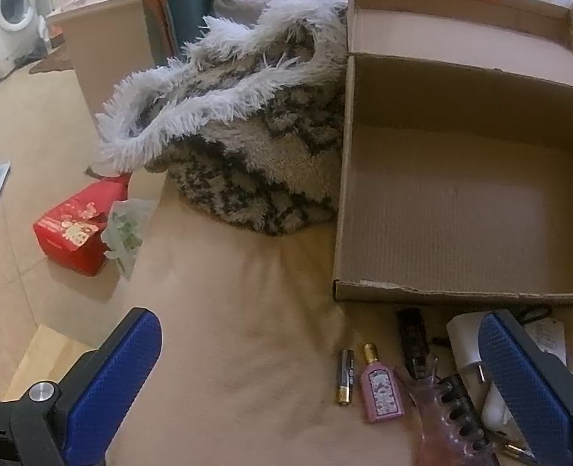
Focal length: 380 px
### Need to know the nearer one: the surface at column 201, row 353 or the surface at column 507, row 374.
the surface at column 507, row 374

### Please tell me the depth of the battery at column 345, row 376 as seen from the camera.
about 26.5 cm

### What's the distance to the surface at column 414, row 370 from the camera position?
about 26.3 cm

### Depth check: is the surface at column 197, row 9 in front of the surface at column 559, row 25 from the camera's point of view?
no

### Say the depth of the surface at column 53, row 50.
about 214.5 cm

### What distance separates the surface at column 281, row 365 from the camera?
about 27.6 cm

